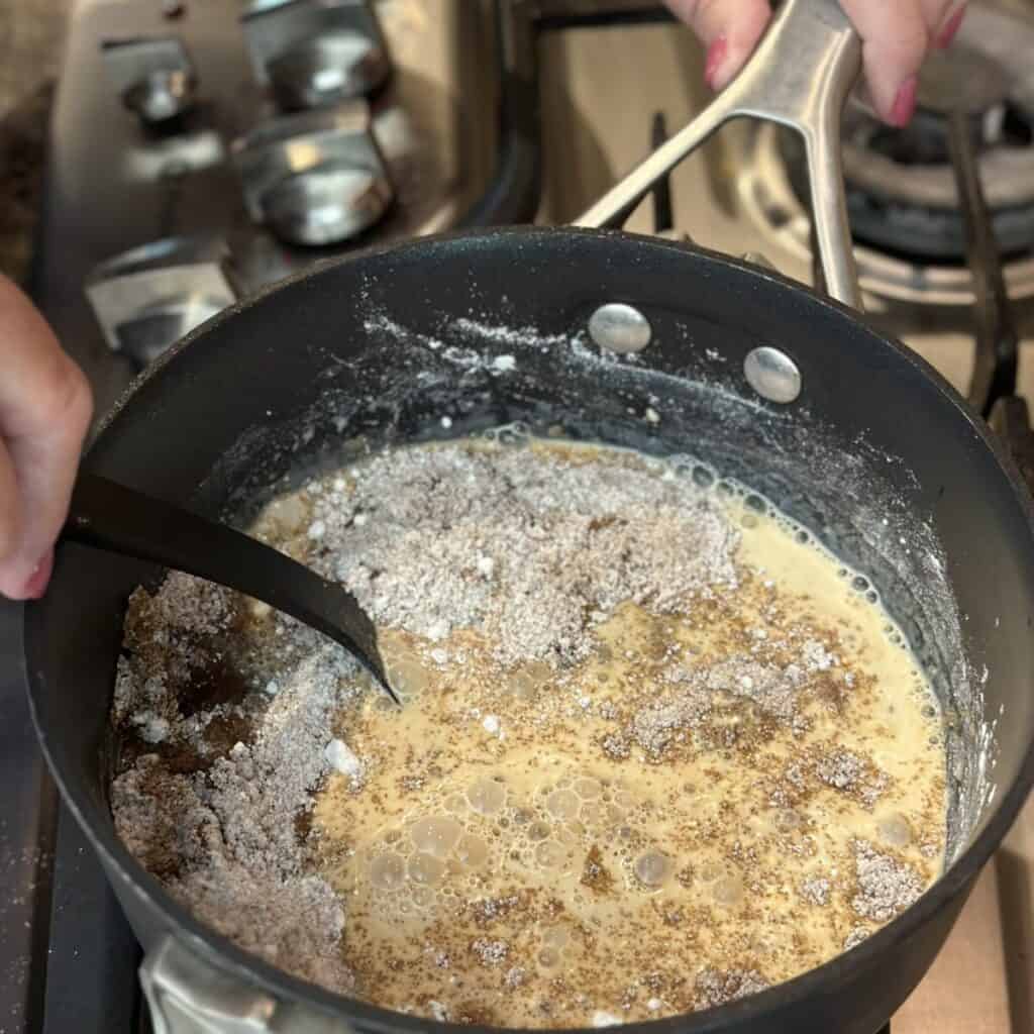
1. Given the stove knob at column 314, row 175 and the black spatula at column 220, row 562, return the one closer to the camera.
the black spatula
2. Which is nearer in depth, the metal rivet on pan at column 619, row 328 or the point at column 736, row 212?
the metal rivet on pan at column 619, row 328
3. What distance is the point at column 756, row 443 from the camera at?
0.507 meters
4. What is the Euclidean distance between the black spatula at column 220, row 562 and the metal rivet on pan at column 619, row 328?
0.121 meters
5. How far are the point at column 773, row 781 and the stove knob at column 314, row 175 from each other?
0.216 meters
